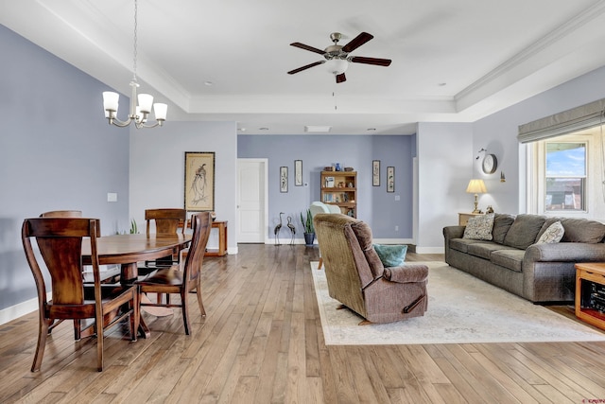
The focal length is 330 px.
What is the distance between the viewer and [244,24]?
3299 millimetres

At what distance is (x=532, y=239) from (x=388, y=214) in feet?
12.4

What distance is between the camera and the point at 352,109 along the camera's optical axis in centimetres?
582

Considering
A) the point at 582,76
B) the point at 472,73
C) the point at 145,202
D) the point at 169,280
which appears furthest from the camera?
the point at 145,202

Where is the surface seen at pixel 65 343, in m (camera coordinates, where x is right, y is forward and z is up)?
(-1.76, 2.47, -1.06)

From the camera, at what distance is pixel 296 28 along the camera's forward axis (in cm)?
341

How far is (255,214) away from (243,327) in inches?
199

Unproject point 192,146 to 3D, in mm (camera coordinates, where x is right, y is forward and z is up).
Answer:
(-2079, 6250, 1053)

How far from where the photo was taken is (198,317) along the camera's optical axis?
302cm

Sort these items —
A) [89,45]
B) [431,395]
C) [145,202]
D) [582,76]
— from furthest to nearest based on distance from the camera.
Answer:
[145,202] > [582,76] > [89,45] > [431,395]

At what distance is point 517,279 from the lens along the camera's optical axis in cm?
356

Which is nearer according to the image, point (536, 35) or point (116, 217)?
point (536, 35)

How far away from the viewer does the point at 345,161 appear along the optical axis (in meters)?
7.67

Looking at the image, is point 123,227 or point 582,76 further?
point 123,227

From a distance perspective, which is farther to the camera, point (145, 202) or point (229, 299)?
point (145, 202)

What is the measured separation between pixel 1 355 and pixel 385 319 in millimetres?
2815

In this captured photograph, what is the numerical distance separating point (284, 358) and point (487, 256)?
306 cm

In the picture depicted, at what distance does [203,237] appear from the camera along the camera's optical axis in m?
2.84

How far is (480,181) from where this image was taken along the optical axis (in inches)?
228

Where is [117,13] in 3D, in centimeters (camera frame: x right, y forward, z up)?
(-175, 313, 178)

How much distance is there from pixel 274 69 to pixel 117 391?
13.0ft

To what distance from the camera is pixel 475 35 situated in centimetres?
354

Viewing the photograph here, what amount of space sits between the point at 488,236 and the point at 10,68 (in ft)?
19.2
